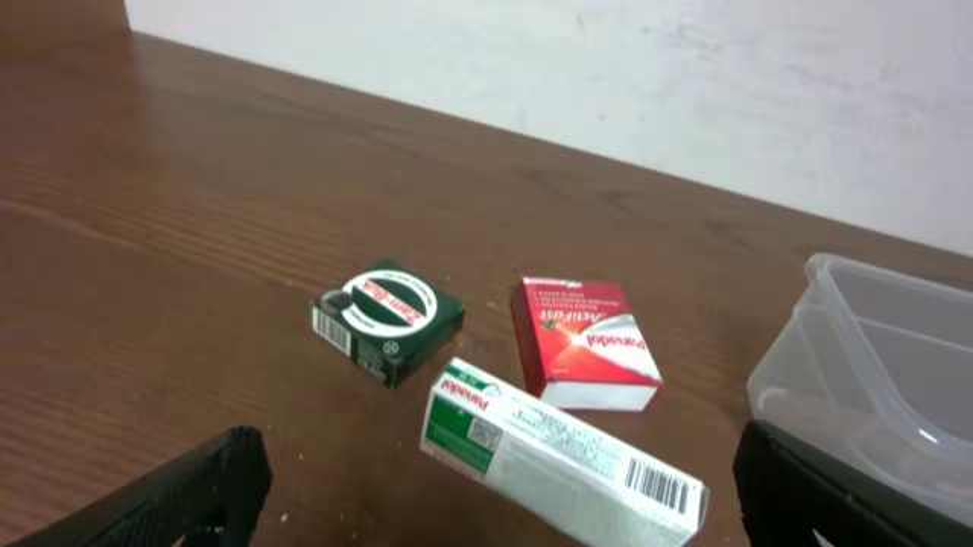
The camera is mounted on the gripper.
The answer for where the red box seen at (586, 356) is vertically in the image relative to the long white-and-green box seen at (616, 499) is up.
Which way the green square box seen at (386, 318) moves to reach the long white-and-green box seen at (616, 499), left or right in the image: right.
Which way the green square box seen at (386, 318) moves to reach the red box seen at (586, 356), left or right in the image: right.
The vertical direction in the picture that takes the long white-and-green box seen at (616, 499) to the green square box seen at (386, 318) is up.
